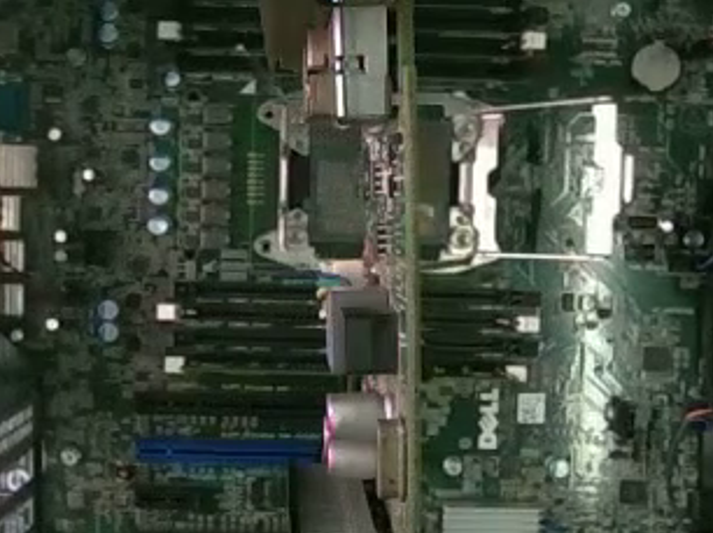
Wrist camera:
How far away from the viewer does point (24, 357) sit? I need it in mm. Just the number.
381

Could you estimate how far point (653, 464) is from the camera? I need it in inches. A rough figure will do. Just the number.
16

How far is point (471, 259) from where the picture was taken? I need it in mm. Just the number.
388

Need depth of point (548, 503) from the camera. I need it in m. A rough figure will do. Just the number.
0.40

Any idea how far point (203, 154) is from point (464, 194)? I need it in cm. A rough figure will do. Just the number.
11

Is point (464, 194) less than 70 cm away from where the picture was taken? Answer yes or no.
Yes

